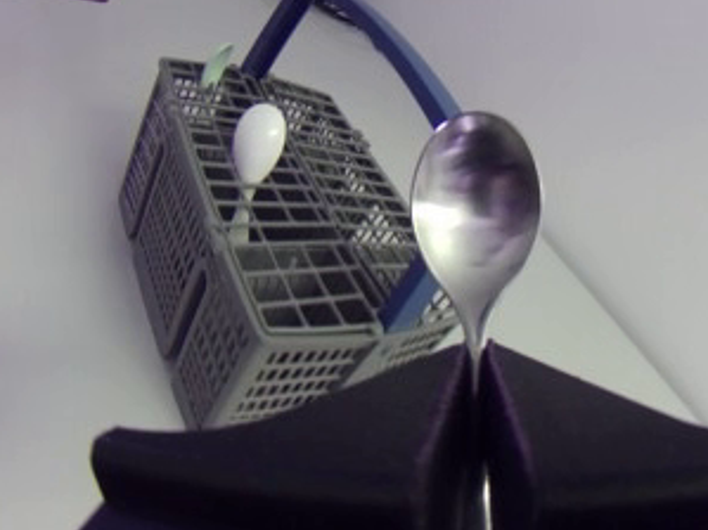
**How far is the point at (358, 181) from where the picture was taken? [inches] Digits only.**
13.4

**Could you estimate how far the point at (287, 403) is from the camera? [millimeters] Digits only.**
281

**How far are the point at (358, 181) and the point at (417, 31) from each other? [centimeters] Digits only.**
70.8

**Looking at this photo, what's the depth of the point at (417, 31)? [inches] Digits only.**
36.6

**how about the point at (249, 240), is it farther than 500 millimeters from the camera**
No

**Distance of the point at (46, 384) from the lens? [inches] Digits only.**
10.4

